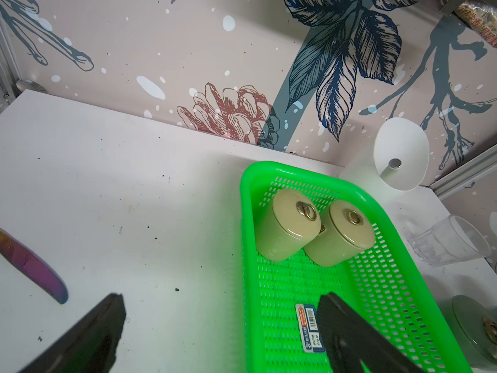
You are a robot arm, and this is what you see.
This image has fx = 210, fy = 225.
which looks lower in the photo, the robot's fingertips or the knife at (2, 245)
The robot's fingertips.

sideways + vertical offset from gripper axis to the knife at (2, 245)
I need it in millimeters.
264 mm left; 88 mm down.

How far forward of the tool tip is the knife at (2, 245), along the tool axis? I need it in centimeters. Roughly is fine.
13 cm.

